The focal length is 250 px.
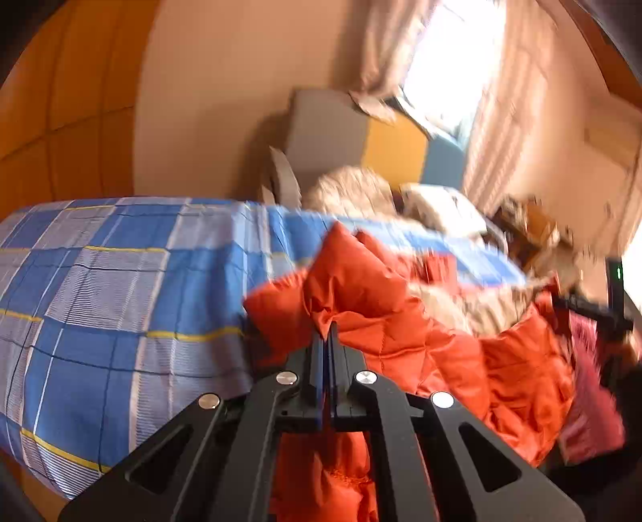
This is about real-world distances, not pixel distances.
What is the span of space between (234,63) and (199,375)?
1.442 m

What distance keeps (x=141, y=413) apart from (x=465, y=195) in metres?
1.828

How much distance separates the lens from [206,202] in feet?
1.519

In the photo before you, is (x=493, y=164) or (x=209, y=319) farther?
(x=493, y=164)

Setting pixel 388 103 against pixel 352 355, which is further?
pixel 388 103

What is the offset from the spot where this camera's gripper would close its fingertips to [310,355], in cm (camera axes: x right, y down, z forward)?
(-0.3, -0.2, -4.0)

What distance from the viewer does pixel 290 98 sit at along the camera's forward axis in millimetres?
1020

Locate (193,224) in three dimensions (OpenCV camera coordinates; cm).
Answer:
(-22.3, -7.8, 39.3)

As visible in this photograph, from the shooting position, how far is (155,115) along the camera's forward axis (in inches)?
38.78

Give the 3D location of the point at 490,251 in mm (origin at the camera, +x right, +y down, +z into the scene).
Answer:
(626, -64, 755)

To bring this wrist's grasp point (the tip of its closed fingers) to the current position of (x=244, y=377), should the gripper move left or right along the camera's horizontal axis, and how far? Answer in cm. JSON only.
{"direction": "left", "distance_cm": 7.3}

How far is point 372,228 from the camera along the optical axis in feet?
1.907

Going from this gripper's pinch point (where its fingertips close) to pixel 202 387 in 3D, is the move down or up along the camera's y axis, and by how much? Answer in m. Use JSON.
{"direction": "down", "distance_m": 0.076}

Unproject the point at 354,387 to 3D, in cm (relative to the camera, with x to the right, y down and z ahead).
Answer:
(1.1, 3.8, 7.2)

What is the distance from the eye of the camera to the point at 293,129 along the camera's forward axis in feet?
3.198

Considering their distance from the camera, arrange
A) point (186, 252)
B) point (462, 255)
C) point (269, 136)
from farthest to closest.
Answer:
point (269, 136) → point (462, 255) → point (186, 252)

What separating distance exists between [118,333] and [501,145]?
2.054 m

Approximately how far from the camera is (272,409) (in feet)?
0.197

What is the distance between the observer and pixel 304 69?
3.356ft

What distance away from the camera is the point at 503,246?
1.069m

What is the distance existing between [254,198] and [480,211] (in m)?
1.641

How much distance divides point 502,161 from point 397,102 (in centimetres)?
94.9

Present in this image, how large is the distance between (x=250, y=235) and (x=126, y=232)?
23.1 cm

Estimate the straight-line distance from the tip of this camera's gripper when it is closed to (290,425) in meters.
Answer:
0.069

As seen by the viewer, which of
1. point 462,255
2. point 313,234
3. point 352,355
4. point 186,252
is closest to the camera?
point 352,355

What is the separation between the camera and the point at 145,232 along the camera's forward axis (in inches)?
13.54
